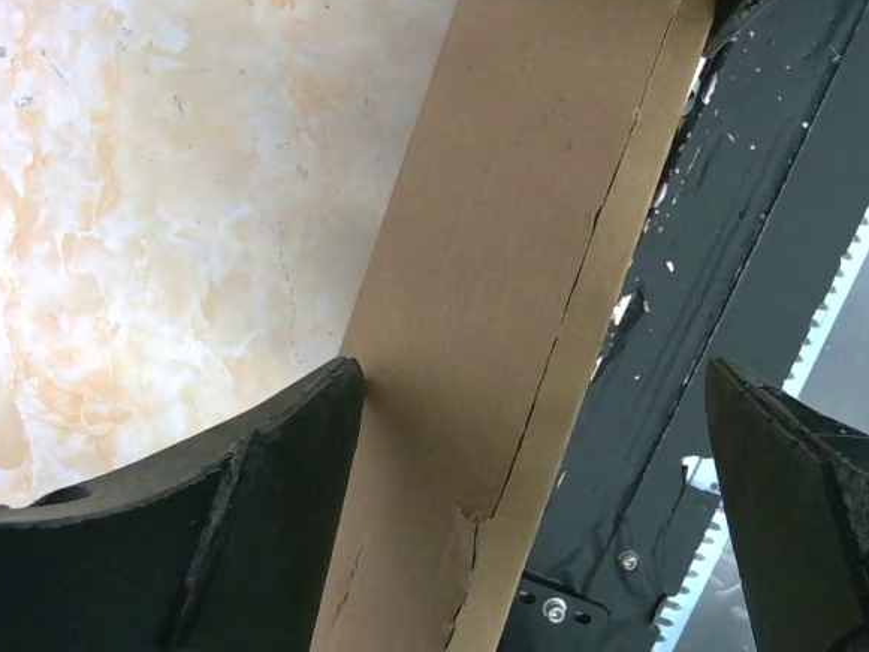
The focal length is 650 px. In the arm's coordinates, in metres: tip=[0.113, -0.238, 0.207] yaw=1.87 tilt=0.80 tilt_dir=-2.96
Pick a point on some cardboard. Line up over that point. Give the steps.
Cardboard: at (582, 15)
Where the gripper would land: (533, 376)
Offset right in the picture ≈ 0.008 m
Offset up in the picture ≈ 0.078 m
Picture right, in the arm's axes = (cos(yaw), sin(yaw)) = (cos(1.87), sin(1.87)) = (-0.295, 0.956)
Picture up, in the arm's axes = (-sin(yaw), cos(yaw)) = (-0.956, -0.295)
Move = offset right × picture right + offset up × picture up = 0.008 × (-0.295, 0.956) + 0.078 × (-0.956, -0.295) = (-0.077, -0.015) m
Target = tip + move = (0.113, -0.238) + (-0.077, -0.015) = (0.036, -0.253) m
Length of the move = √((-0.077)² + (-0.015)²) = 0.078 m
Lined up to begin with (within 0.02 m)? 0.078 ≥ 0.02, so no
